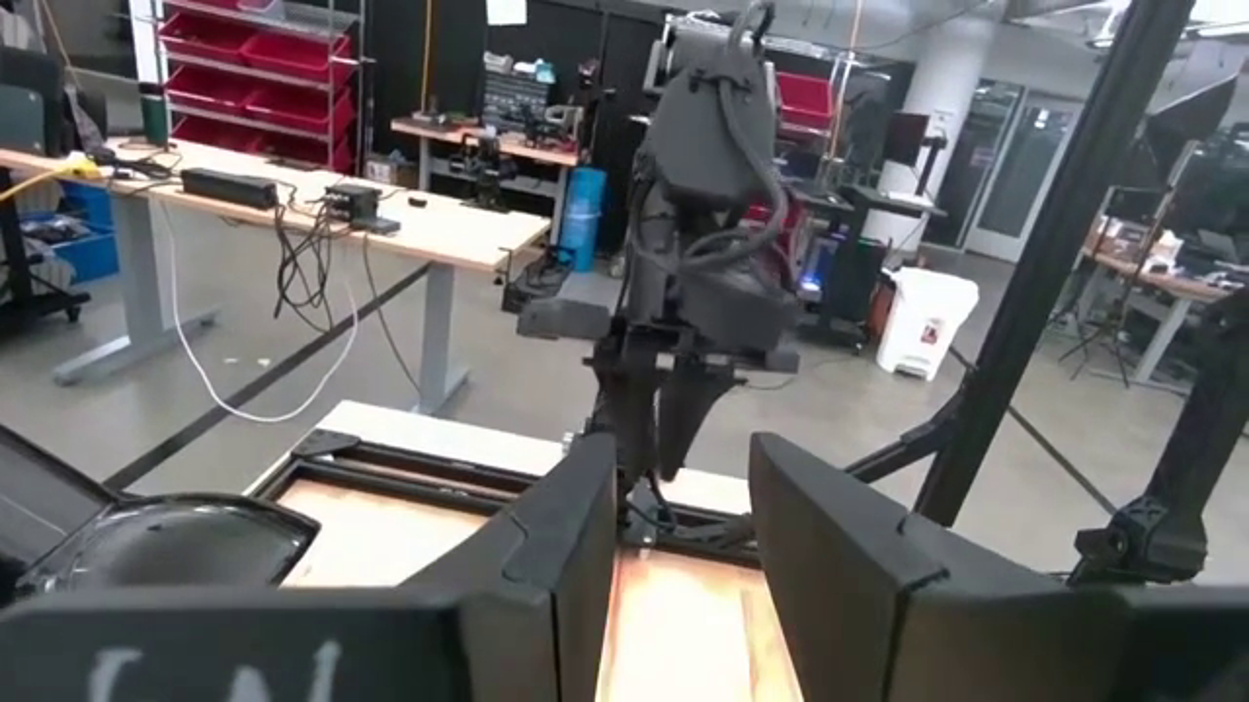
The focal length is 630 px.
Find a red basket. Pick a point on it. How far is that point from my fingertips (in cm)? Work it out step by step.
Where the fingertips would meet: at (688, 467), depth ≈ 11.0 cm
Red basket: at (205, 38), depth ≈ 394.0 cm
Forward = object depth - fingertip depth = 394.0 - 11.0 = 383.0 cm
Right of the fingertips ≈ -268.3 cm
Down from the fingertips ≈ -203.1 cm
Total distance = √(forward² + right² + down²) = √(383.0² + (-268.3)² + (-203.1)²) = 509.8 cm
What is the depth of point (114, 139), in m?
2.249
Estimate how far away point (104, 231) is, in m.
2.996
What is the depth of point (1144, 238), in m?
4.725
